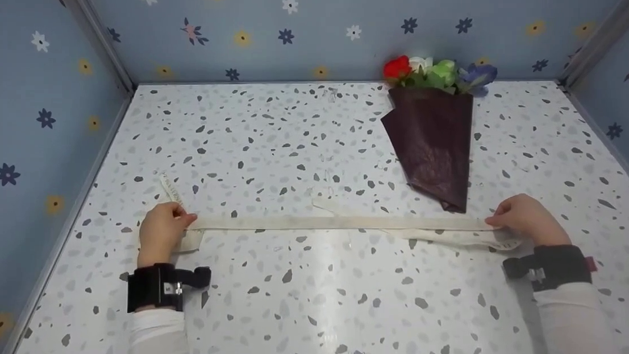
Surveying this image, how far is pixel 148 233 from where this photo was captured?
47.0cm

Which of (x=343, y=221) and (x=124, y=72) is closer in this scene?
(x=343, y=221)

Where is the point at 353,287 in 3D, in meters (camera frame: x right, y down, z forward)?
(0.064, 0.180, 0.490)

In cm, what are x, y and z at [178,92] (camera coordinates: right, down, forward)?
(-34.9, -21.6, 75.8)

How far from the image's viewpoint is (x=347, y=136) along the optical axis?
681 millimetres

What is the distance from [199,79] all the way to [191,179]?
0.341 meters

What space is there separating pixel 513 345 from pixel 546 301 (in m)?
0.084

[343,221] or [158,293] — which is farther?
[343,221]

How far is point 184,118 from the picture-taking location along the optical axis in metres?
0.705

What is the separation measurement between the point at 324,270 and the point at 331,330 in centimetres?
9.2

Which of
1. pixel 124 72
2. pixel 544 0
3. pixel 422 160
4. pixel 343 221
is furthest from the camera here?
pixel 124 72

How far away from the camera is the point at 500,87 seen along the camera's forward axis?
794 mm

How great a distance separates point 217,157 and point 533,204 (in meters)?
0.588

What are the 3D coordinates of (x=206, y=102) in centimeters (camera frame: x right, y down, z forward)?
(-26.8, -18.4, 74.0)

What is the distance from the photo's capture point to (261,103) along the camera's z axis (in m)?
0.740

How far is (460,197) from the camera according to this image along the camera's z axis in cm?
58.3

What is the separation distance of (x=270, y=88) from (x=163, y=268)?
1.666ft

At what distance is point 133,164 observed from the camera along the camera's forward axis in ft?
2.051

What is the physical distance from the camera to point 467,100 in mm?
722

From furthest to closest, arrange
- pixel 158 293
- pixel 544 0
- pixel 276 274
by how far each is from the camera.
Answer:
1. pixel 544 0
2. pixel 276 274
3. pixel 158 293

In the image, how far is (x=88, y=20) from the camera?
64.6 centimetres

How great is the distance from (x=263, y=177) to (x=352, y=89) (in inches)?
13.64
